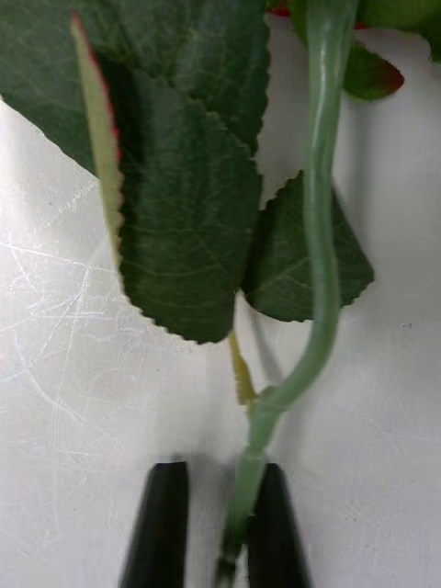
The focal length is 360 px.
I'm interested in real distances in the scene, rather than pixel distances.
From the spot at [39, 492] to the spot at [229, 381] it is 7.0 centimetres.
The camera is separated from the red flower seen at [317, 229] by 7.9 centimetres.
From the viewpoint of this photo, the spot at [408, 53] is 8.7 centimetres away.
Seen from the camera, the spot at [39, 492] lies at a depth of 11.1 centimetres.
The spot at [399, 486] and the red flower seen at [317, 229] sit about 7.8 centimetres from each other.
The distance between the lens and the spot at [229, 381] is 10.1 centimetres.
The z-distance from the camera to the spot at [302, 419] is 10.1 centimetres.
Measured point to point, the spot at [302, 419] and the spot at [417, 89] are 9.0 centimetres apart.
